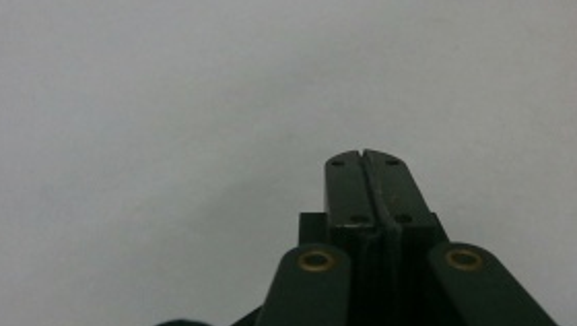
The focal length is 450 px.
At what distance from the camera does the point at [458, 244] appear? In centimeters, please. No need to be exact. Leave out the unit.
7

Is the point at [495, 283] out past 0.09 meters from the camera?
no

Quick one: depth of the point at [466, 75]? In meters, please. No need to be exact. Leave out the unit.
0.16

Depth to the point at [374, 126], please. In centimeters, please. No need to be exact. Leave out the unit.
16

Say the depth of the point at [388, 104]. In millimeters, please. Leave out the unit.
158

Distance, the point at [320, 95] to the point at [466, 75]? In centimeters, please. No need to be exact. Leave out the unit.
5

